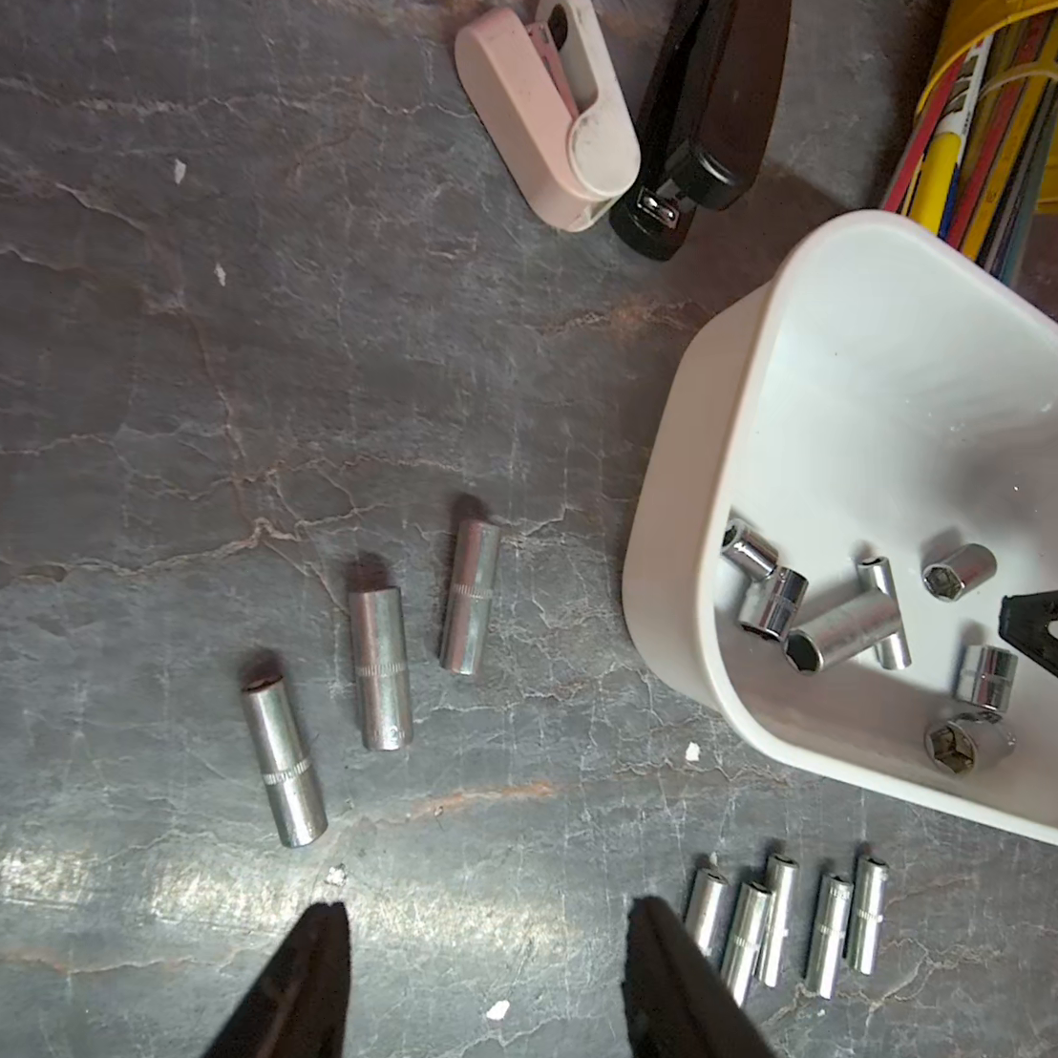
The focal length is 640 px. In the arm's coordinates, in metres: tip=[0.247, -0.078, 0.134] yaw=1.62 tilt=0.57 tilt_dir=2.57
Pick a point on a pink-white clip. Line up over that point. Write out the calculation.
Pink-white clip: at (539, 80)
Where the gripper would land: (358, 730)
Offset right in the picture: about 0.057 m
Offset up in the picture: about 0.194 m
Picture right, in the arm's axes = (cos(yaw), sin(yaw)) = (cos(1.62), sin(1.62)) = (-0.049, 0.999)
Picture up, in the arm's axes = (-sin(yaw), cos(yaw)) = (-0.999, -0.049)
Move = offset right * picture right + offset up * picture up = 0.057 * (-0.049, 0.999) + 0.194 * (-0.999, -0.049) = (-0.197, 0.047) m
New position = tip + move = (0.247, -0.078) + (-0.197, 0.047) = (0.050, -0.031) m
Distance to move = sqrt((-0.197)^2 + 0.047^2) = 0.203 m
Already lined up (within 0.02 m)? 0.203 >= 0.02, so no
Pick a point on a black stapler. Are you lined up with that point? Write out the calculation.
Black stapler: at (711, 96)
Where the gripper would land: (358, 730)
Offset right in the picture: about 0.107 m
Offset up in the picture: about 0.188 m
Picture right, in the arm's axes = (cos(yaw), sin(yaw)) = (cos(1.62), sin(1.62)) = (-0.049, 0.999)
Picture up, in the arm's axes = (-sin(yaw), cos(yaw)) = (-0.999, -0.049)
Move = offset right * picture right + offset up * picture up = 0.107 * (-0.049, 0.999) + 0.188 * (-0.999, -0.049) = (-0.193, 0.098) m
New position = tip + move = (0.247, -0.078) + (-0.193, 0.098) = (0.054, 0.020) m
Distance to move = sqrt((-0.193)^2 + 0.098^2) = 0.216 m
Lined up (within 0.02 m)? 0.216 >= 0.02, so no
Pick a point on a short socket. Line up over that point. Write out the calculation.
Short socket: at (960, 574)
Where the gripper would land: (358, 730)
Offset right in the picture: about 0.270 m
Offset up in the picture: about 0.043 m
Picture right, in the arm's axes = (cos(yaw), sin(yaw)) = (cos(1.62), sin(1.62)) = (-0.049, 0.999)
Picture up, in the arm's axes = (-sin(yaw), cos(yaw)) = (-0.999, -0.049)
Move = offset right * picture right + offset up * picture up = 0.270 * (-0.049, 0.999) + 0.043 * (-0.999, -0.049) = (-0.056, 0.268) m
New position = tip + move = (0.247, -0.078) + (-0.056, 0.268) = (0.191, 0.190) m
Distance to move = sqrt((-0.056)^2 + 0.268^2) = 0.274 m
Already lined up (within 0.02 m)? 0.274 >= 0.02, so no
